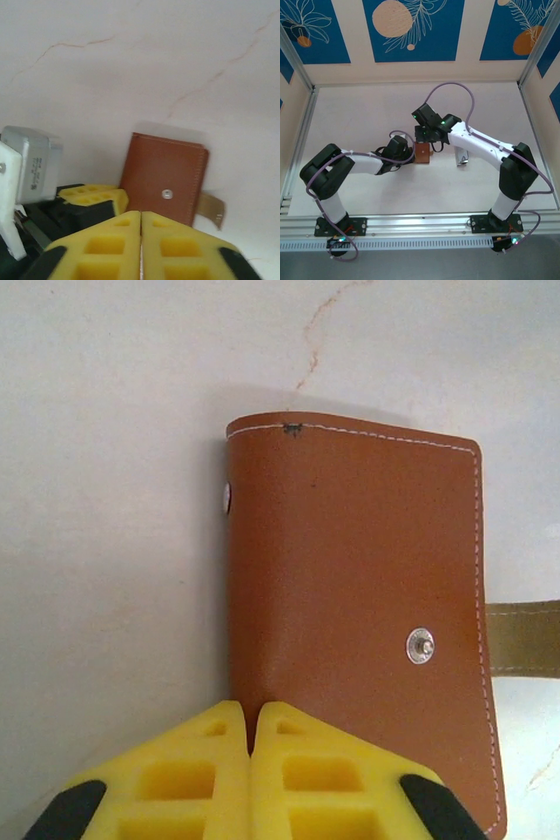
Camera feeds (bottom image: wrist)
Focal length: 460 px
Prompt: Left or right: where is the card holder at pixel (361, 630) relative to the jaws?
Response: Right

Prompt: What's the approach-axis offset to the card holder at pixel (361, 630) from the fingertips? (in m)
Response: 0.016 m

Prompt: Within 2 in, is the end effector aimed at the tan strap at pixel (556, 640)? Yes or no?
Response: No

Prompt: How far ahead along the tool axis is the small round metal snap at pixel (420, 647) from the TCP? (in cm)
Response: 2.1 cm

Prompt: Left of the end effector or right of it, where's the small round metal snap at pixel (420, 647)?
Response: Right

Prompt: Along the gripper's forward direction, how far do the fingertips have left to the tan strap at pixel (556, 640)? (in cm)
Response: 2.4 cm

